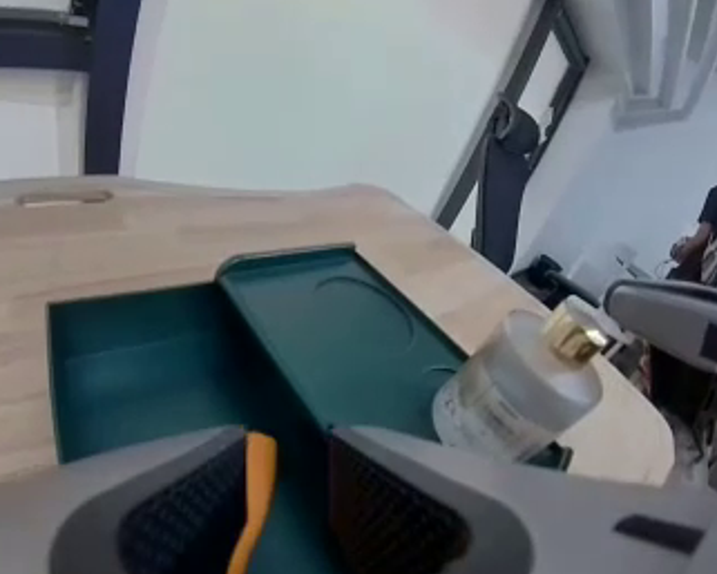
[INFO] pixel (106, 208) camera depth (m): 0.306
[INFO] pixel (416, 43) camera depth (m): 0.983
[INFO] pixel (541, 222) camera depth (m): 2.559
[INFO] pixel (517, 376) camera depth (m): 0.146
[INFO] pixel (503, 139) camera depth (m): 0.961
